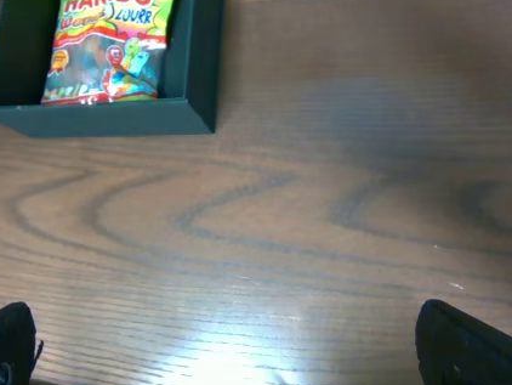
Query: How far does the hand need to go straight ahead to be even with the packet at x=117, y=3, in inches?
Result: about 14.6 in
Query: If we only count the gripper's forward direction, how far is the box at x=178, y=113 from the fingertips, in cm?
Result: about 24.8 cm
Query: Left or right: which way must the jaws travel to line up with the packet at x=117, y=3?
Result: left
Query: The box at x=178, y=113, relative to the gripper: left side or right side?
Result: left
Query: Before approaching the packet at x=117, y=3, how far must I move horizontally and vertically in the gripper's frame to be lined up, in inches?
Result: left by 4.2 in and up by 3.1 in
